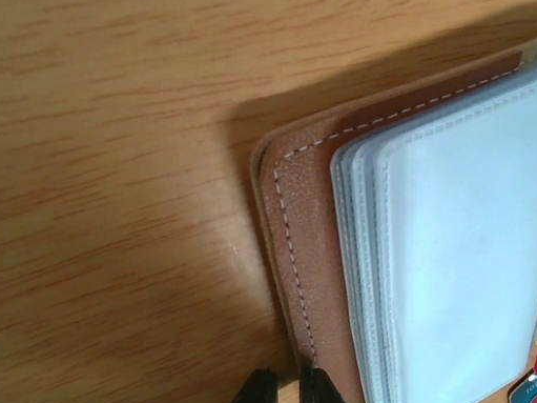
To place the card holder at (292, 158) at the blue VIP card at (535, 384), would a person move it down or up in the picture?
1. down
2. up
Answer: 1. down
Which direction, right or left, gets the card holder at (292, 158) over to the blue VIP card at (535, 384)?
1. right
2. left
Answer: 1. right
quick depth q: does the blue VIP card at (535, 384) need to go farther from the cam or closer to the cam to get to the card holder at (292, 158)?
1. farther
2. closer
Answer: 2. closer
